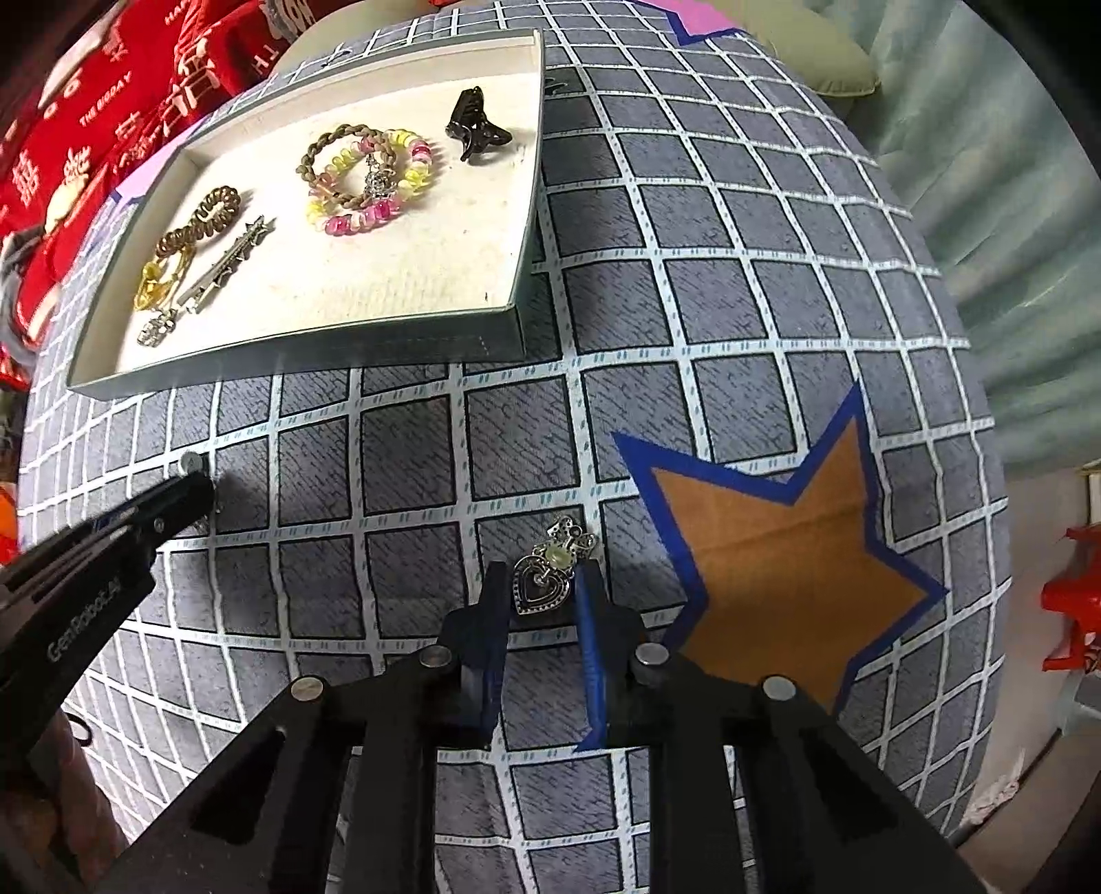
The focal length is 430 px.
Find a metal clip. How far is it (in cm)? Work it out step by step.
Position in the image: (541, 575)
Edges: (517, 613), (580, 526)
Size in pixels = sqrt((580 - 517)^2 + (613 - 526)^2) = 107 px
True size ≈ 2.8 cm
Distance = focal length * true size / size in pixels = 430 * 2.8 / 107 = 11.3 cm
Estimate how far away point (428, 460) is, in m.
0.12
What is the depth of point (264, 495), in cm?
11.8
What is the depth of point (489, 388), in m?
0.12
